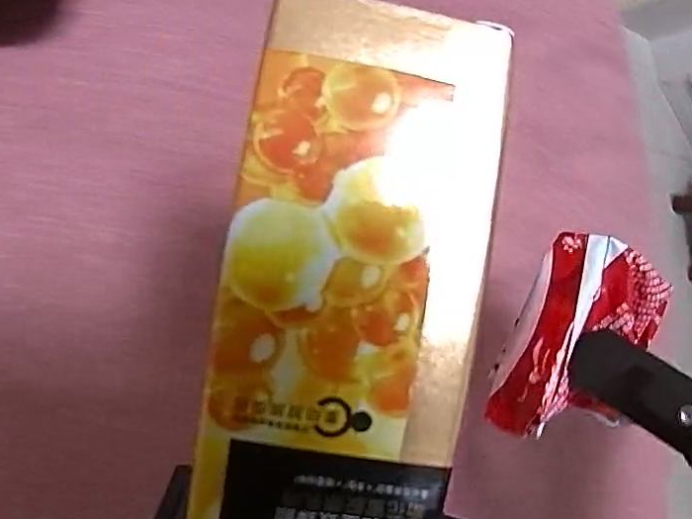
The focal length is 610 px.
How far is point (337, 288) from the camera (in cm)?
7.9
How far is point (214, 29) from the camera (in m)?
0.193
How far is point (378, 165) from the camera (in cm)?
7.8
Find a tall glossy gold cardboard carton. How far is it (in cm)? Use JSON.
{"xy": [346, 341], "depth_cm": 7.9}
